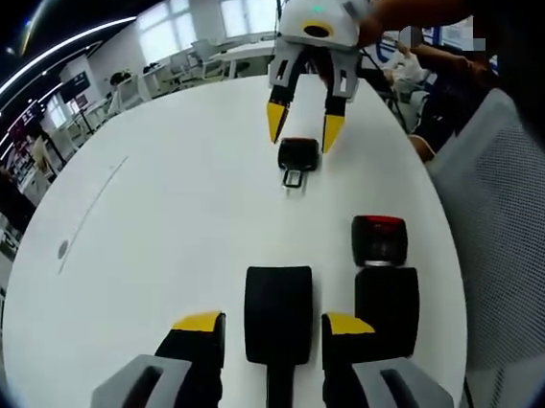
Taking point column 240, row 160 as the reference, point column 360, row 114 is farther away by 2.5 inches.
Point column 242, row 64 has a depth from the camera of 63.0 inches.
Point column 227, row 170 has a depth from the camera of 11.1 inches.
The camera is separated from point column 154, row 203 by 10.2 inches.
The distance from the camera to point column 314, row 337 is 5.6 inches.
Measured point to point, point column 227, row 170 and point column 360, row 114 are 11.2 inches apart.
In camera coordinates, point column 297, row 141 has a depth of 10.0 inches.
